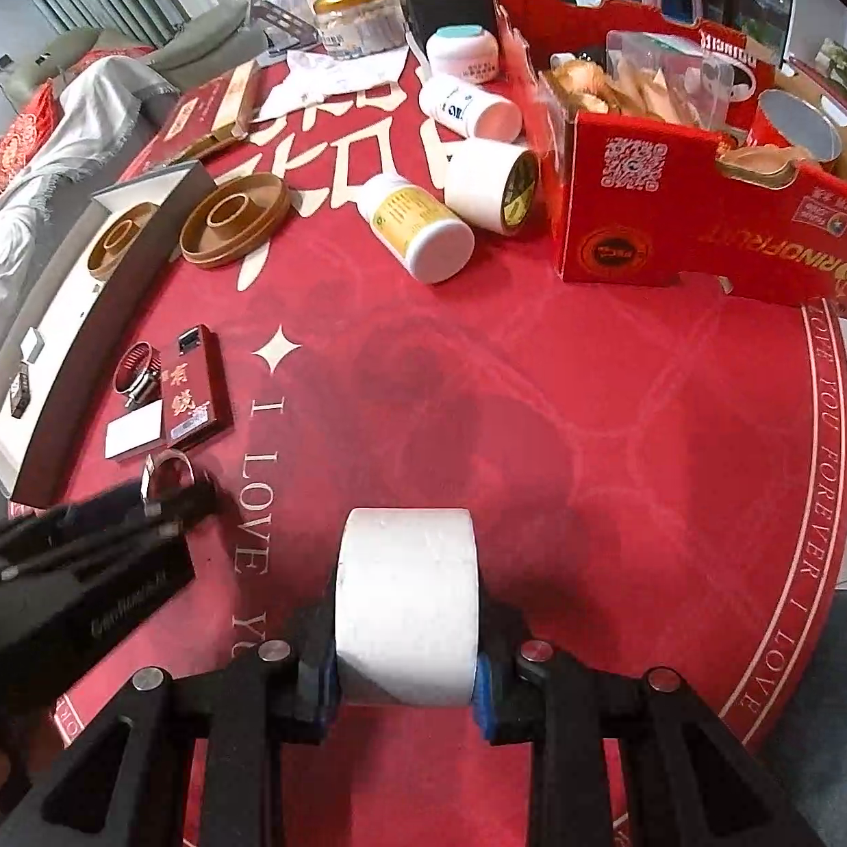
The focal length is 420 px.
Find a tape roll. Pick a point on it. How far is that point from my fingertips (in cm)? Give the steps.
Where the fingertips would meet: pixel (410, 578), depth ≈ 12.9 cm
Tape roll: pixel (407, 567), depth ≈ 8.3 cm
Forward = object depth - fingertip depth = 8.3 - 12.9 = -4.6 cm
Right of the fingertips ≈ -0.1 cm
Down from the fingertips ≈ -1.5 cm
Total distance = √(forward² + right² + down²) = √((-4.6)² + (-0.1)² + (-1.5)²) = 4.8 cm
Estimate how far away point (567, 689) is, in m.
0.06
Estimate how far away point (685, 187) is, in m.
0.10
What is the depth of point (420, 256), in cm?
16.7
